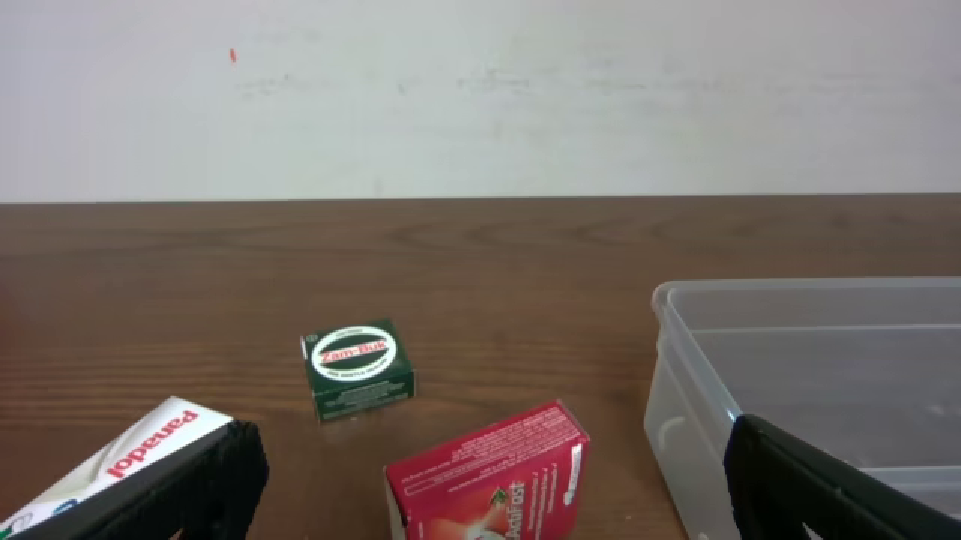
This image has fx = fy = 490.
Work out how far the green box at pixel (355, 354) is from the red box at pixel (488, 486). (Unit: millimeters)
159
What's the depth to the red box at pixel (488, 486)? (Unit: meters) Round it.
0.20
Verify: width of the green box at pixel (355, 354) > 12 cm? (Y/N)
N
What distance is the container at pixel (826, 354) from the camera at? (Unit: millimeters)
301
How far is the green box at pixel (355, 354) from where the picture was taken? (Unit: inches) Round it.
13
